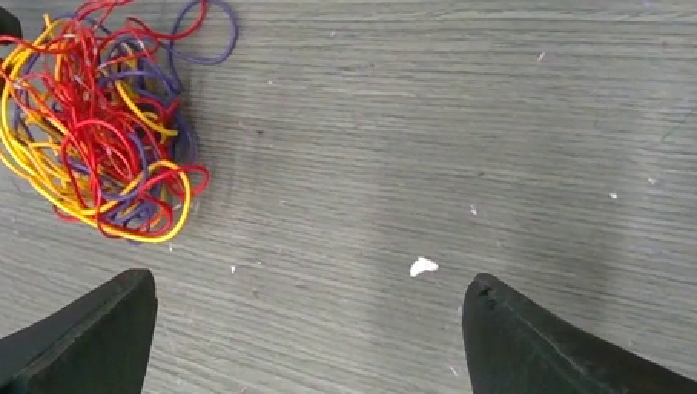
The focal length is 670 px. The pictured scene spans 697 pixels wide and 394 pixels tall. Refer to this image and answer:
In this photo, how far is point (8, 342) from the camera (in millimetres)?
98

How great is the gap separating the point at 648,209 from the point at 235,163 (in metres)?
0.16

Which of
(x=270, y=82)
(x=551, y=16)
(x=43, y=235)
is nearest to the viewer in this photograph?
(x=551, y=16)

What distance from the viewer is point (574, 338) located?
0.10m

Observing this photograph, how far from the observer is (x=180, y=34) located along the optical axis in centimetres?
29.2

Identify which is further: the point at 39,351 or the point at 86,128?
the point at 86,128

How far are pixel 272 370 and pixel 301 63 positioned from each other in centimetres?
12.4

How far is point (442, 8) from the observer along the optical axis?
240 millimetres

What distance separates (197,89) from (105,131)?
0.05 metres

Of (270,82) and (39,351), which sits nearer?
(39,351)

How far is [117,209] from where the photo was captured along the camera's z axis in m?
0.26

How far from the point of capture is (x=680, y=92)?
20.5 centimetres

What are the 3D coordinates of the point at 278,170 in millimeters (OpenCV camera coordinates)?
(-29, -10, 268)

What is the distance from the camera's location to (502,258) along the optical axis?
0.23m

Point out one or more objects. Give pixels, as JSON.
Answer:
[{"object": "cables", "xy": [95, 131]}]

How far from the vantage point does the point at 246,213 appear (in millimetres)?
274

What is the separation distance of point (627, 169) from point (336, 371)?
0.413ft

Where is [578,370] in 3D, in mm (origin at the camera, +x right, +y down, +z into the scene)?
(31, 23, 90)
